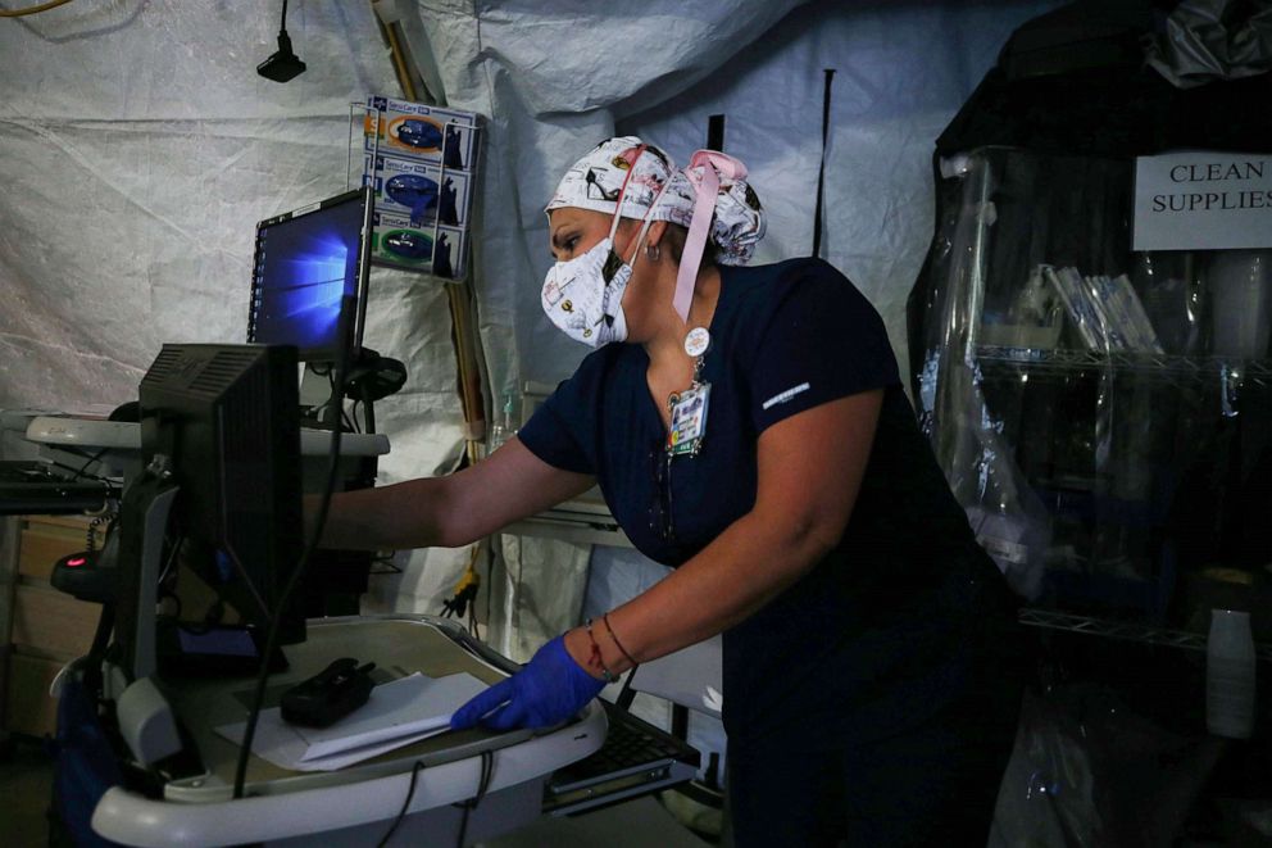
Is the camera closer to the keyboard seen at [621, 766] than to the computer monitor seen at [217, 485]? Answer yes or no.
no
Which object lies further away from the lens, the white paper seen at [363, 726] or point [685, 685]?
point [685, 685]
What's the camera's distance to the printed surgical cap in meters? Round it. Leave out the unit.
1.7
